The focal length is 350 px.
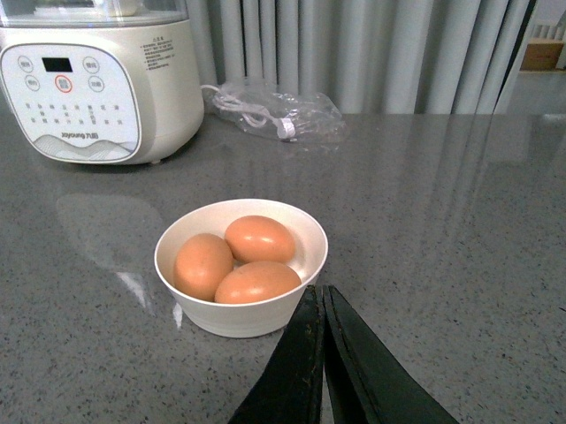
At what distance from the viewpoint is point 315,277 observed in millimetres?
218

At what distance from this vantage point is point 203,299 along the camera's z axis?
23.0 centimetres

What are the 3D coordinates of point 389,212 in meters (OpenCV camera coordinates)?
(0.109, -0.004, 0.365)

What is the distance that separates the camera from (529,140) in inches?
21.16

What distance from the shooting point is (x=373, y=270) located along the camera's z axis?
0.942 ft

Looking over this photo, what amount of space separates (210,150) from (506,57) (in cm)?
53.1

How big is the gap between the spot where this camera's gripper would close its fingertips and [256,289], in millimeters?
114

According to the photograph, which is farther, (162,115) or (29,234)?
(162,115)

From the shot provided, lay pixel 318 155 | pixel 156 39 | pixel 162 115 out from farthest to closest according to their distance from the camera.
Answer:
pixel 318 155 → pixel 162 115 → pixel 156 39

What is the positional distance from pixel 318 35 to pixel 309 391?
648 millimetres

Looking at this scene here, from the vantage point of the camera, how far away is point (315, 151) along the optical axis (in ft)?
1.648

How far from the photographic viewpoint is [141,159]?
436 millimetres

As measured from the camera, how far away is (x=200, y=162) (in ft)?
1.542

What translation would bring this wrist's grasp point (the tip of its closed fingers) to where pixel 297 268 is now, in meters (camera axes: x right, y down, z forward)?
(0.003, 0.018, 0.175)

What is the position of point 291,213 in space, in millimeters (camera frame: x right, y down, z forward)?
(6, -3, 279)

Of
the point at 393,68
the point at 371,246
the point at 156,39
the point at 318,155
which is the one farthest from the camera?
the point at 393,68

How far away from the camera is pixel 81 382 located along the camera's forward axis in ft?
0.674

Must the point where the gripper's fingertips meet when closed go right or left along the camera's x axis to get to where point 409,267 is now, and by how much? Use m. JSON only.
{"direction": "right", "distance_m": 0.096}

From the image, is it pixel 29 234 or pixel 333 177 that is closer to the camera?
pixel 29 234

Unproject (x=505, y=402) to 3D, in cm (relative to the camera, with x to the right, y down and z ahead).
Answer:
(12.4, 10.4, 19.5)

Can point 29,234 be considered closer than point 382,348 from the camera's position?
No

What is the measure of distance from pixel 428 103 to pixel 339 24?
8.83 inches

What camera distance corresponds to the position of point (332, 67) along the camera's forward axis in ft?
2.161

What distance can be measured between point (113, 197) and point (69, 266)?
117mm

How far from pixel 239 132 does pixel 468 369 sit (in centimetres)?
46.1

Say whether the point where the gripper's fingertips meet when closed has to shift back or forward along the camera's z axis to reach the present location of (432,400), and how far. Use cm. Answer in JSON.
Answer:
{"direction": "back", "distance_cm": 4.0}

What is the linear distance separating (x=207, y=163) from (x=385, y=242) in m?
0.261
